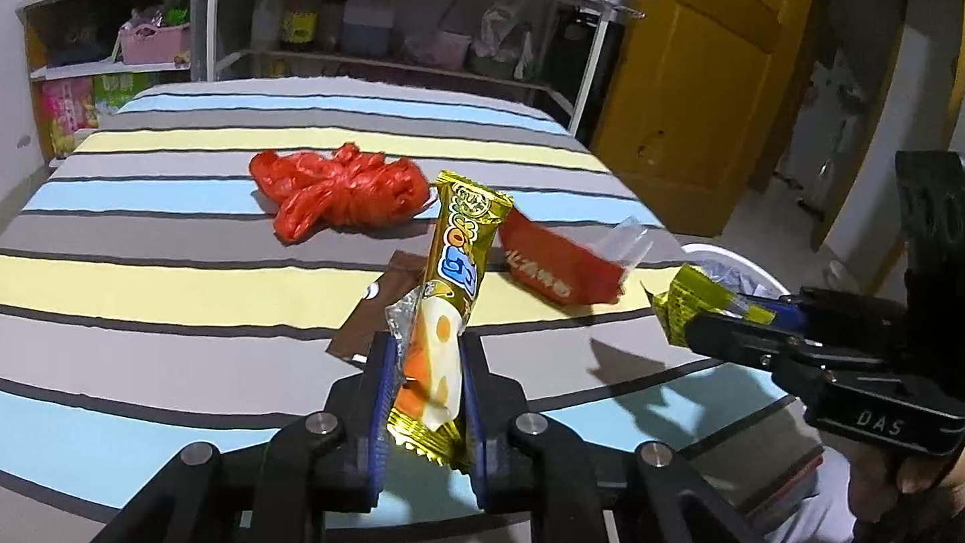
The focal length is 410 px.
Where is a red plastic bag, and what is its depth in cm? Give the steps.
Position in the image: (350, 189)
Edge pixels: (334, 151), (347, 226)
Size in pixels = √((347 - 334)² + (226 - 151)²) = 76 px
Actual size ≈ 4.9 cm
Distance from the camera = focal length · actual size / size in pixels = 410 · 4.9 / 76 = 26.4 cm
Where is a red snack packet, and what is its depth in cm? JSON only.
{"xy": [561, 271], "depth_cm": 23.0}
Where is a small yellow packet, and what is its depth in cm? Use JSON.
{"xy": [692, 292], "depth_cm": 14.1}
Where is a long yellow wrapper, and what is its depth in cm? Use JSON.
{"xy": [424, 413], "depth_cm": 9.2}
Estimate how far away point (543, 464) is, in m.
0.07
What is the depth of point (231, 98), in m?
0.43
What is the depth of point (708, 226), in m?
1.42
